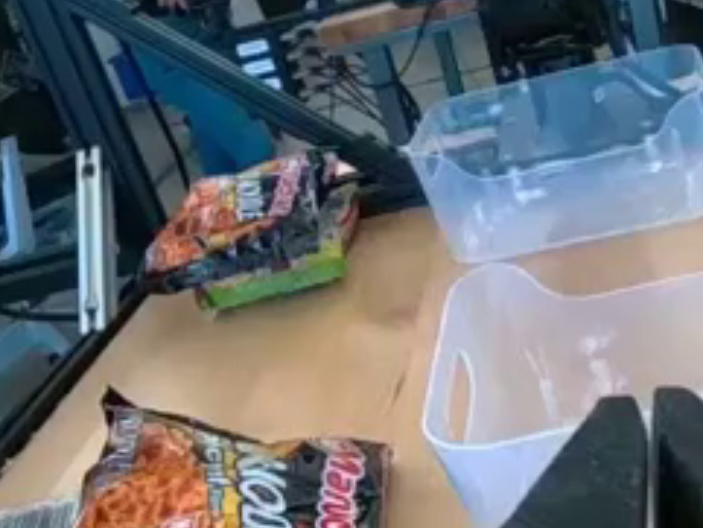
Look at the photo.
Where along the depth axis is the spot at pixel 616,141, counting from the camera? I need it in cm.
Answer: 64.8cm, roughly.
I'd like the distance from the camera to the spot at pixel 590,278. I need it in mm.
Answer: The spot at pixel 590,278 sits about 530mm away.
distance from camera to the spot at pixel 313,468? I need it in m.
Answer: It's roughly 0.365m from the lens.
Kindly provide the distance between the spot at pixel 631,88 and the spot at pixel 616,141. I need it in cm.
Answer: It comes to 3.8cm.
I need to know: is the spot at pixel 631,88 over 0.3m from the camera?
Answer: yes
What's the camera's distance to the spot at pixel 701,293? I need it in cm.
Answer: The spot at pixel 701,293 sits about 44.6cm away.
